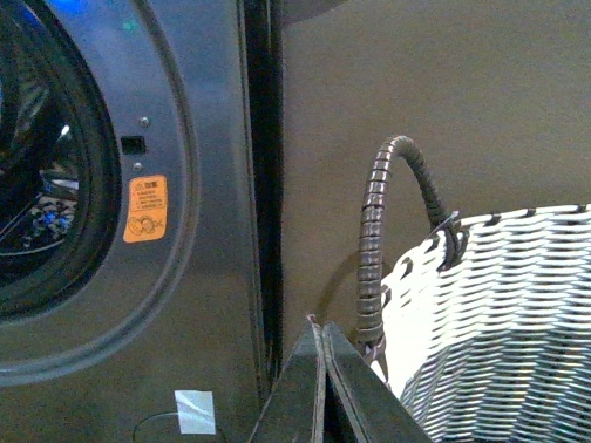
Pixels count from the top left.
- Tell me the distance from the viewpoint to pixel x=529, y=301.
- roughly 397 millimetres
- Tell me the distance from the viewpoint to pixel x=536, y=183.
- roughly 397 millimetres
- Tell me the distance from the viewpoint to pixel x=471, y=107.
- roughly 363 millimetres
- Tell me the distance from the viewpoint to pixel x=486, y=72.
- roughly 350 millimetres
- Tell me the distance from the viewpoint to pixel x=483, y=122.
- roughly 369 millimetres
